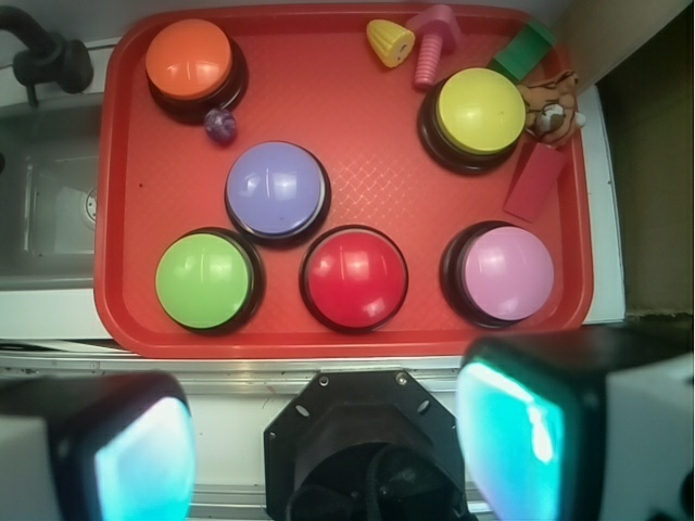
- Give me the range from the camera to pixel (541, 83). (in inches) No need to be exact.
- 12 in from the camera.
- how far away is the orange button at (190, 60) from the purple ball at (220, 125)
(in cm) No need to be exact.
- 6 cm or so.
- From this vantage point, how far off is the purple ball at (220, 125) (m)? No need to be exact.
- 0.28 m, roughly.
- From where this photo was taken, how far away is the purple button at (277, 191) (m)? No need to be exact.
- About 0.27 m from the camera.
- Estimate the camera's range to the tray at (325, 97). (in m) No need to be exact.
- Maybe 0.31 m.
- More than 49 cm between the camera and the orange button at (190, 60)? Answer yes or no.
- no
